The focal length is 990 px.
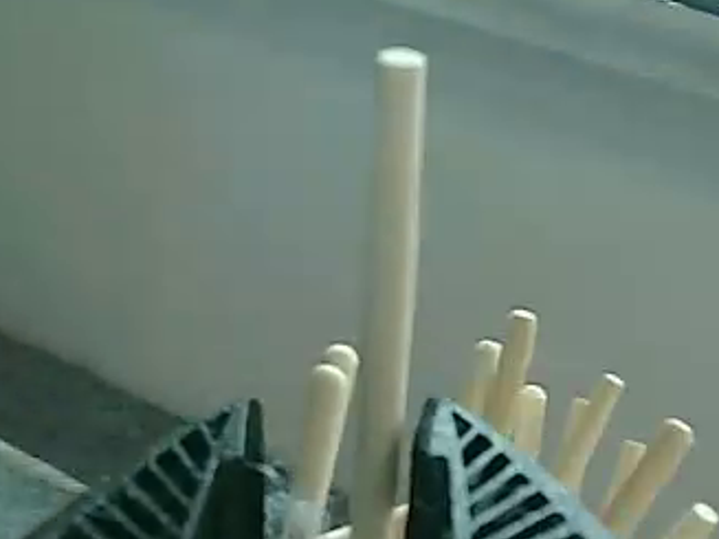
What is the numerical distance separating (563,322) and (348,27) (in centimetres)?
16.4

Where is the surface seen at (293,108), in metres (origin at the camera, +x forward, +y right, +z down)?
(0.469, -0.031, -0.077)

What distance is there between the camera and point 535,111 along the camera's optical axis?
425mm

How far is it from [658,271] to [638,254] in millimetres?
11

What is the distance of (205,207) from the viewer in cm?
50.1

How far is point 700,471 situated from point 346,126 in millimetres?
218

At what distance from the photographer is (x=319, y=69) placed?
0.458 m

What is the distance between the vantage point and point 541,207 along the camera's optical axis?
0.434 metres

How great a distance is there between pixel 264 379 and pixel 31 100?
0.640ft

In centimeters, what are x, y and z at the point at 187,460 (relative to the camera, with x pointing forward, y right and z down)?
(11.5, -2.0, 2.2)

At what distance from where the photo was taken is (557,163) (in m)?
0.427

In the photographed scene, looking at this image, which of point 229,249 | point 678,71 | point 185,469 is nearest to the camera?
point 185,469

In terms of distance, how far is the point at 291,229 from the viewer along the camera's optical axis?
486 mm

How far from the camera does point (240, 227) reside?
49.7 cm

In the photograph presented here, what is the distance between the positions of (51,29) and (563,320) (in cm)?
29.8

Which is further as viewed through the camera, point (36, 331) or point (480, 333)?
point (36, 331)

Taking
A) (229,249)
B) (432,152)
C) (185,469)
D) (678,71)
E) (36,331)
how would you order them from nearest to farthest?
1. (185,469)
2. (678,71)
3. (432,152)
4. (229,249)
5. (36,331)

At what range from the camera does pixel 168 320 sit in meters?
0.527

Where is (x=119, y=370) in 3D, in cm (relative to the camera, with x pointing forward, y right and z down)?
(54.6, -13.3, 5.6)

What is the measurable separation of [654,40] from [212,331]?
26.3 cm

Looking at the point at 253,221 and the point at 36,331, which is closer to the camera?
the point at 253,221

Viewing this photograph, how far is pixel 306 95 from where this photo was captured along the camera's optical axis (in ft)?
1.524

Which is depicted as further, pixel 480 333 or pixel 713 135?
pixel 480 333
